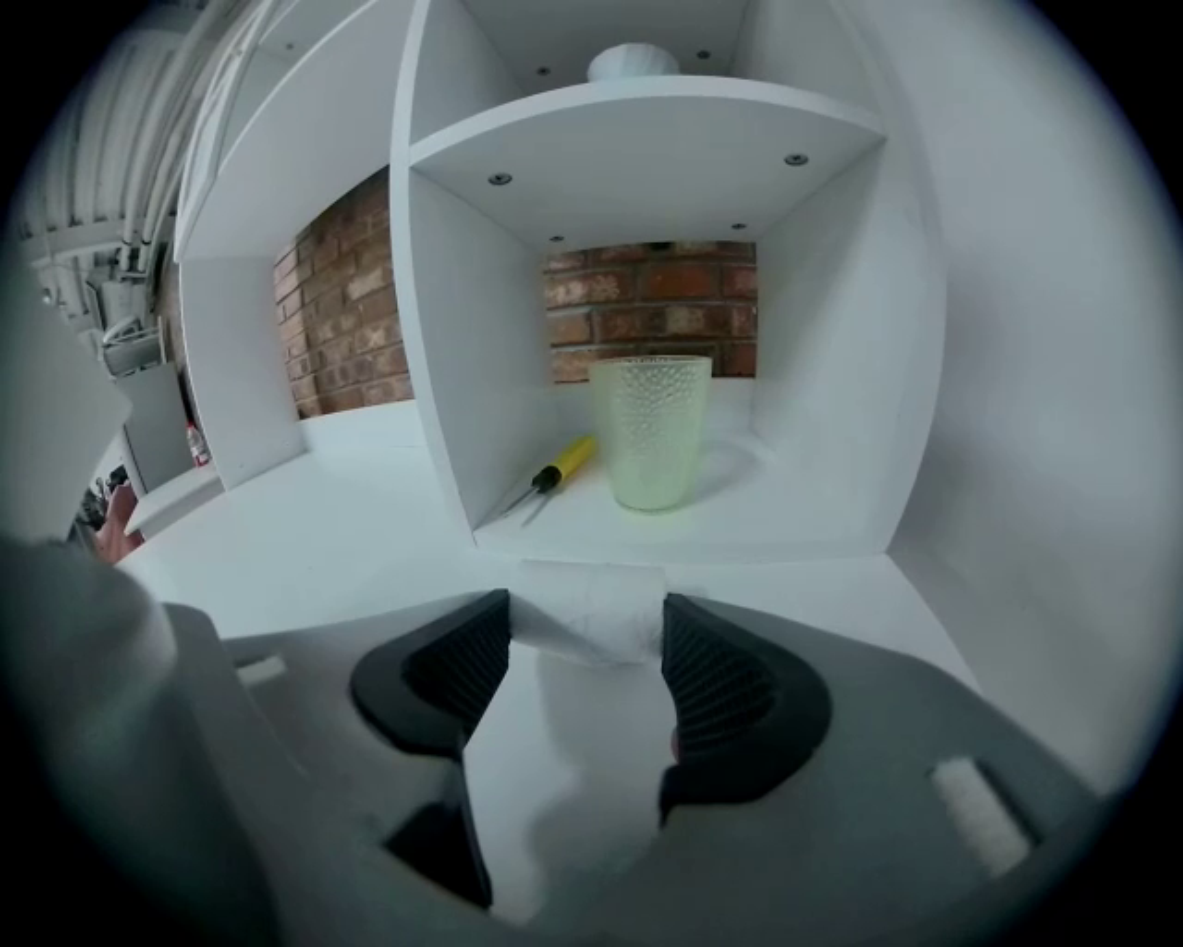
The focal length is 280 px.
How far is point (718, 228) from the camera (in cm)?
22.1
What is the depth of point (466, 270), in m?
0.161
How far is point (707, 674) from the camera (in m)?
0.061
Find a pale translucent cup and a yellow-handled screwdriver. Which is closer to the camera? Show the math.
Pale translucent cup: at (651, 400), depth ~ 15.5 cm
Yellow-handled screwdriver: at (581, 448), depth ~ 27.9 cm
Compare the depths: 15.5 < 27.9
Closer: pale translucent cup
